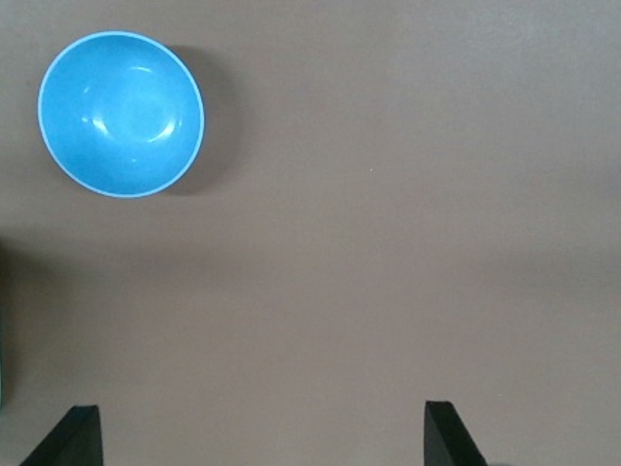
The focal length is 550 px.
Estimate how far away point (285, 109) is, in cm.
49.8
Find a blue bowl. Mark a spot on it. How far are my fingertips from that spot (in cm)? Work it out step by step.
Where the fingertips would meet: at (265, 413), depth ≈ 16.4 cm
Blue bowl: at (121, 113), depth ≈ 48.7 cm
Forward = object depth − fingertip depth = 48.7 − 16.4 = 32.3 cm
Right of the fingertips ≈ -14.9 cm
Down from the fingertips ≈ -14.6 cm
Total distance = √(forward² + right² + down²) = √(32.3² + (-14.9)² + (-14.6)²) = 38.5 cm
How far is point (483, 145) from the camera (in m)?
0.508
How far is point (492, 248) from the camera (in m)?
0.531
